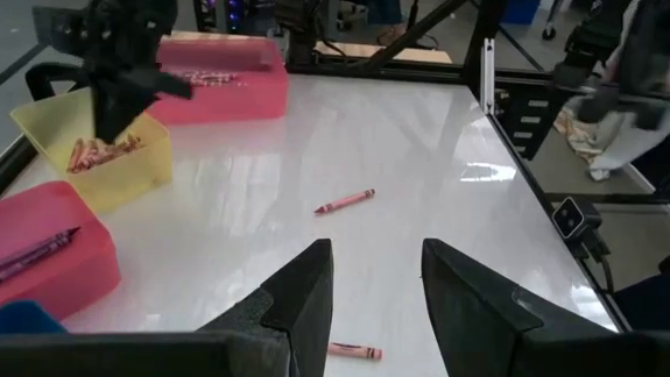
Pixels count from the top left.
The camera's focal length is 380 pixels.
In the real scene, the surface at 217,114 and the surface at 1,115 are separated by 1.454 metres, point to point.
In the real scene, the surface at 513,45 and the surface at 42,199 are separated by 3.144 metres, point to point.
In the real scene, the surface at 499,262 and the surface at 367,136 are separated by 0.286 metres, point to point.
From the camera, the surface at 499,262 is more distant than the surface at 252,317 by 0.402 metres.
